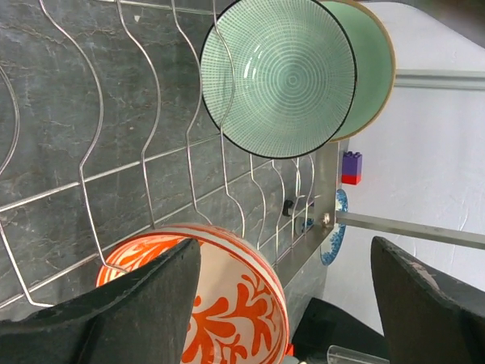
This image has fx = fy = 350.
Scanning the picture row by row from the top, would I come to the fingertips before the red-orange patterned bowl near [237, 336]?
Yes.

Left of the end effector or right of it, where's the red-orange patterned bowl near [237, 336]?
Left.

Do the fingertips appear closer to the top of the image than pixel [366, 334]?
Yes.

